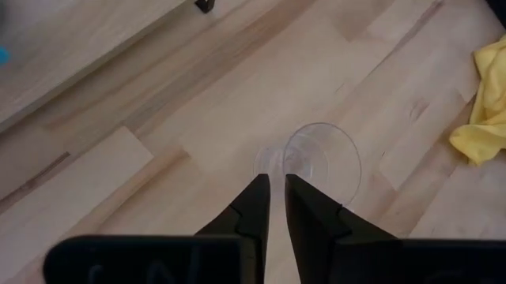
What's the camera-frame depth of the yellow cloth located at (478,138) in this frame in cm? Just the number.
34.3

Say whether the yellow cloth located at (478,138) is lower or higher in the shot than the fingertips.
higher

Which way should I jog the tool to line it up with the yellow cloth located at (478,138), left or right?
right

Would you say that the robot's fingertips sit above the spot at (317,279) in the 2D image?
yes

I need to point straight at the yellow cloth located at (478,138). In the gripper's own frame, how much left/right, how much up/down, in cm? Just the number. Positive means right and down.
(29.2, 5.3)

